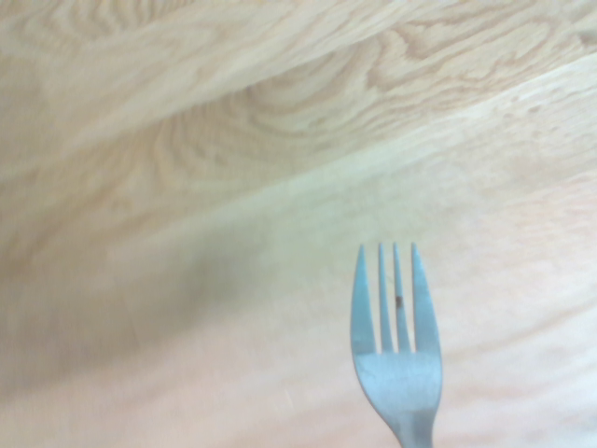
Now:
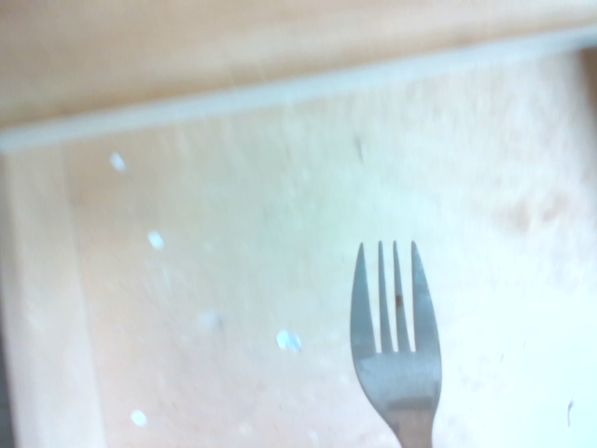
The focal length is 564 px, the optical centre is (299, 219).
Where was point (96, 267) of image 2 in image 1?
out of view
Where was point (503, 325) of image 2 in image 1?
out of view
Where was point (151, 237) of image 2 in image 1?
out of view
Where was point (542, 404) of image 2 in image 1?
out of view
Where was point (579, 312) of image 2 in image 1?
out of view
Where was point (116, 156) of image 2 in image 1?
out of view
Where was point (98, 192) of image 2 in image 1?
out of view
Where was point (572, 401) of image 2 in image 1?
out of view
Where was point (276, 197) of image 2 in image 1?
out of view
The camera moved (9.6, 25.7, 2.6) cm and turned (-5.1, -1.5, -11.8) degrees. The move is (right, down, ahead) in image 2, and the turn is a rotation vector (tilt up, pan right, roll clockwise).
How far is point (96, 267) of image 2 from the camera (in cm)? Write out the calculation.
Match in image 1: out of view, so can't triangulate
Estimated depth ~ 38.6 cm
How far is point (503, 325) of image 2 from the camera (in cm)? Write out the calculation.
Match in image 1: out of view, so can't triangulate
Estimated depth ~ 38.8 cm
